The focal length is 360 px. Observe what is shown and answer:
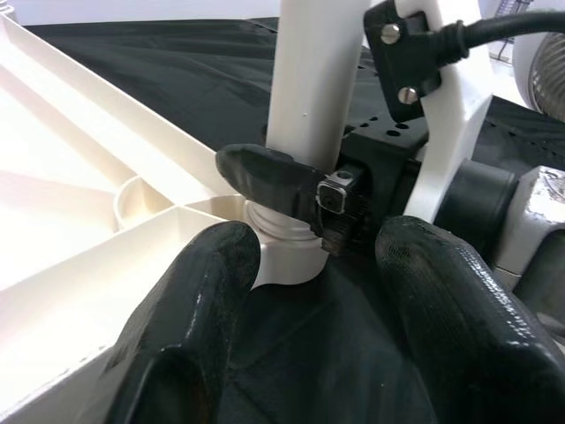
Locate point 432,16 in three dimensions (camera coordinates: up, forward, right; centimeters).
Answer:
(5.4, 9.9, 4.1)

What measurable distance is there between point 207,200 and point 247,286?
0.094 m

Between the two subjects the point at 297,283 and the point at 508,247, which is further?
the point at 297,283

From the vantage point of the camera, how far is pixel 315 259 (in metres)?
0.187

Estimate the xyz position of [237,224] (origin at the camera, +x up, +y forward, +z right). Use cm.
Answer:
(-0.3, 9.6, -1.3)

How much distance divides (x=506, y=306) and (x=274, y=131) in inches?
4.55

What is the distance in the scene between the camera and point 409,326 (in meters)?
0.079

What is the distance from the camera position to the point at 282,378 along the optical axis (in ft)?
0.561

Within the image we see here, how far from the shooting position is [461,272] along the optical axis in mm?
65

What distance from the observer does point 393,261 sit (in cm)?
8.8

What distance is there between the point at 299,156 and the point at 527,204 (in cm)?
8.3

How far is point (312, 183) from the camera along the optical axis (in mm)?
141

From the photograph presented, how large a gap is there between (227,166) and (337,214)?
5.4cm

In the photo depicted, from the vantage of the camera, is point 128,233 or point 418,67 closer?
point 418,67

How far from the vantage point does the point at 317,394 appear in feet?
0.545

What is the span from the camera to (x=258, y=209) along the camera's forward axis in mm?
170

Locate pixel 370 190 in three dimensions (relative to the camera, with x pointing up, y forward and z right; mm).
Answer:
(8, 139, 33)

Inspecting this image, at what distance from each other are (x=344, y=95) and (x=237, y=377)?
134mm

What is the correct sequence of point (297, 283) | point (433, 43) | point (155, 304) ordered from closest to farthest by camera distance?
point (155, 304) → point (433, 43) → point (297, 283)

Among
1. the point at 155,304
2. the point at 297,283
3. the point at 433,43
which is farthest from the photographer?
the point at 297,283

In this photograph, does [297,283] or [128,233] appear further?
[297,283]

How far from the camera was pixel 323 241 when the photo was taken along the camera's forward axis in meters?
0.148

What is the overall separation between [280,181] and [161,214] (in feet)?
0.176
